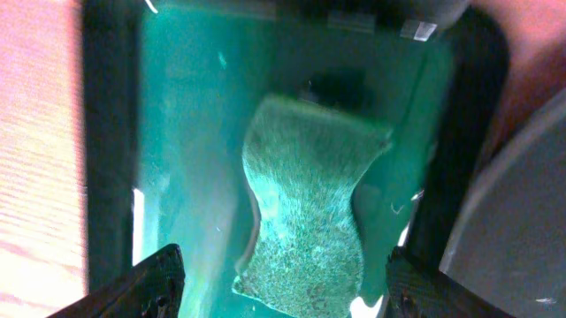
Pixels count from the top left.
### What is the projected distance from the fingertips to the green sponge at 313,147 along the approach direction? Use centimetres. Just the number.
5.4

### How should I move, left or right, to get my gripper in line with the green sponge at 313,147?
right

